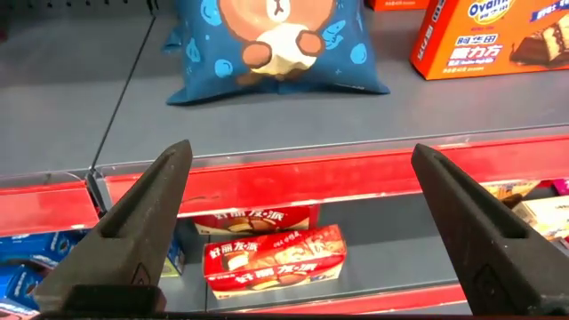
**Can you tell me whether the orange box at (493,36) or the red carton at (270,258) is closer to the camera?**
the orange box

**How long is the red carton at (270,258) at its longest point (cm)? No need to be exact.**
23 centimeters

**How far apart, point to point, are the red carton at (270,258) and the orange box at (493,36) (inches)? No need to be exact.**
16 inches

